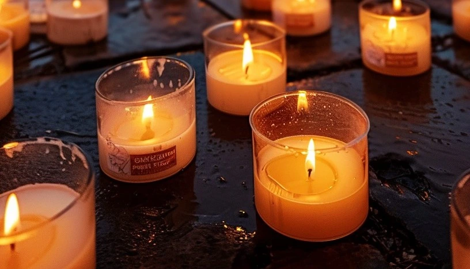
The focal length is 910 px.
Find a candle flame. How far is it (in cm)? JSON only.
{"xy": [11, 215], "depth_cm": 45.2}
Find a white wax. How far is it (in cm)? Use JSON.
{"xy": [322, 200], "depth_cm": 47.9}
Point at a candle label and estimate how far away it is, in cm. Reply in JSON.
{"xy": [153, 162], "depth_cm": 53.5}
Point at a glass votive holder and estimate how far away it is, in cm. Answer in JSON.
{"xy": [310, 164], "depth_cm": 48.2}
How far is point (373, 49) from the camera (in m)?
0.663
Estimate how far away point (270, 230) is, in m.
0.499
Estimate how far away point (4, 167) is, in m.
0.494
